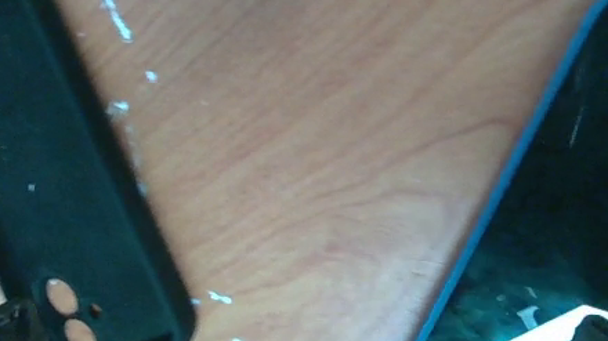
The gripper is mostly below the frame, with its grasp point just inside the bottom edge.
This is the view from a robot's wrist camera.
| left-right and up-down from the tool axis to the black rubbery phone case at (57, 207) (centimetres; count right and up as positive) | (-9.4, -4.0) |
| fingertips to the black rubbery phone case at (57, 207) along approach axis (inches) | 3.8 |
